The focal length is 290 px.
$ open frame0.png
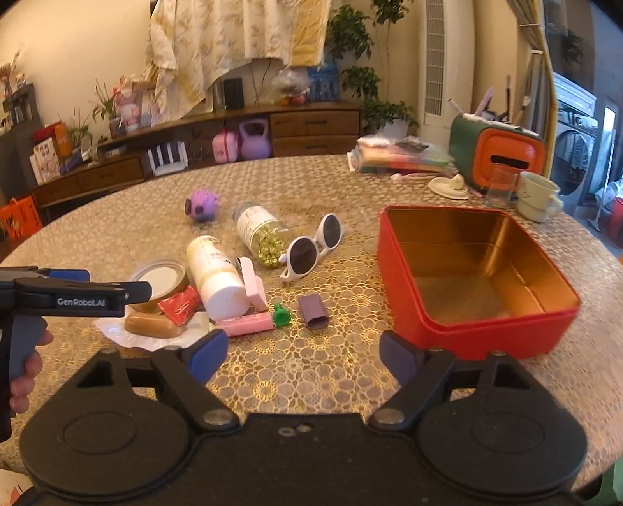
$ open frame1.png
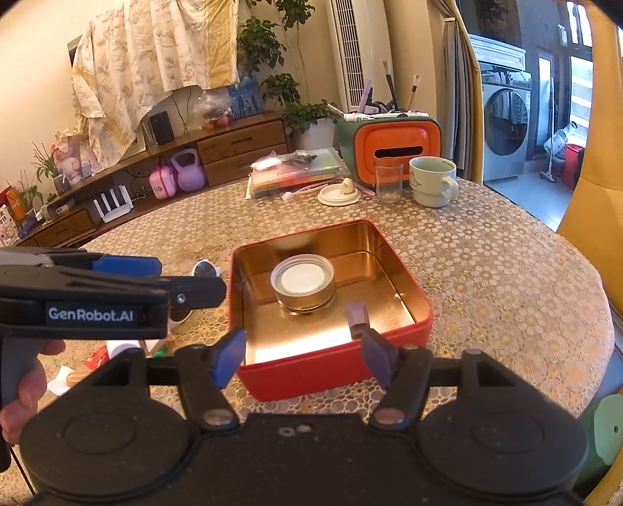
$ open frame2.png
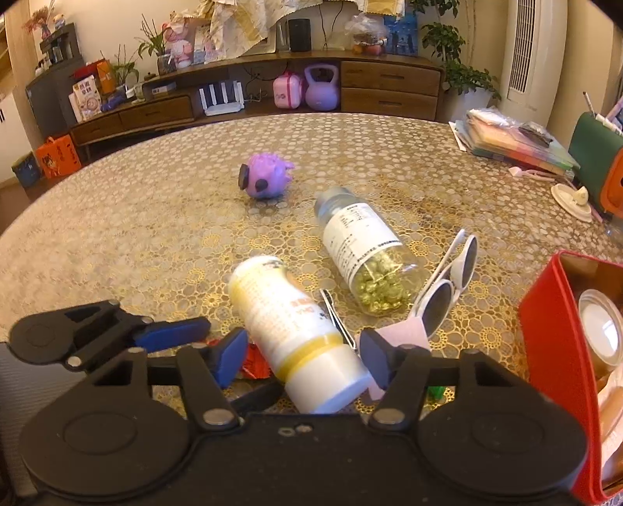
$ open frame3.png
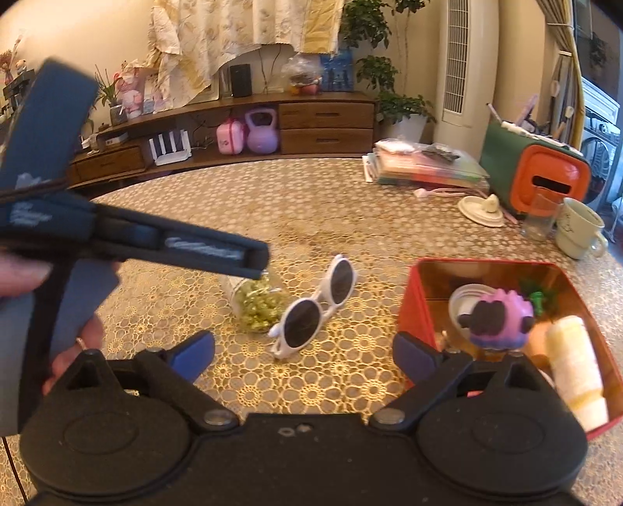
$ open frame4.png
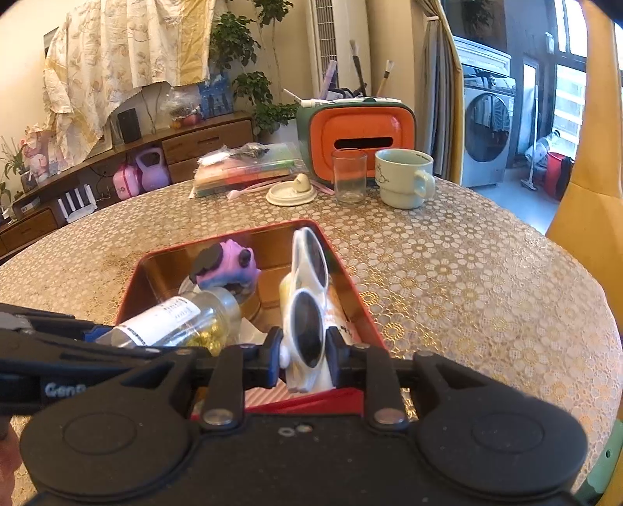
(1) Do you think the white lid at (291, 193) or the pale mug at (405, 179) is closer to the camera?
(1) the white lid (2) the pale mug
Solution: 2
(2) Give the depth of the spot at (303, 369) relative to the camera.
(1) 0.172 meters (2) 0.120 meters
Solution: 2
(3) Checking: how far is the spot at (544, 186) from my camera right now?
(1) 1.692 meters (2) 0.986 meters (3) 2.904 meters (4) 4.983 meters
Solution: 1
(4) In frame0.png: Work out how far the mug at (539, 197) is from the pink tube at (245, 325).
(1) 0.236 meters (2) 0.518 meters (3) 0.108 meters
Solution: 2
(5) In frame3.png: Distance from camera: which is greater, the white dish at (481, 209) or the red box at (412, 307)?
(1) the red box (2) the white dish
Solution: 2
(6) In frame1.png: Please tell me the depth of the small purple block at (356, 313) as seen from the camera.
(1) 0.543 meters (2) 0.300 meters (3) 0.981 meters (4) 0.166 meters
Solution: 2
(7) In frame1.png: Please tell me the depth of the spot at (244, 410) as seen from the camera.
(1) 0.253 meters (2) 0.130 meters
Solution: 1
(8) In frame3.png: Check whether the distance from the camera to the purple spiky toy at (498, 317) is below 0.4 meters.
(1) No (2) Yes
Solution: 2
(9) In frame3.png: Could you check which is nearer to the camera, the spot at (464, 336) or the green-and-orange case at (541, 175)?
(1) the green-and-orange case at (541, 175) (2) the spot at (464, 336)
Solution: 2
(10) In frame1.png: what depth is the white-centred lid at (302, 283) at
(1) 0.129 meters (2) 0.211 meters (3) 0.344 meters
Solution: 3
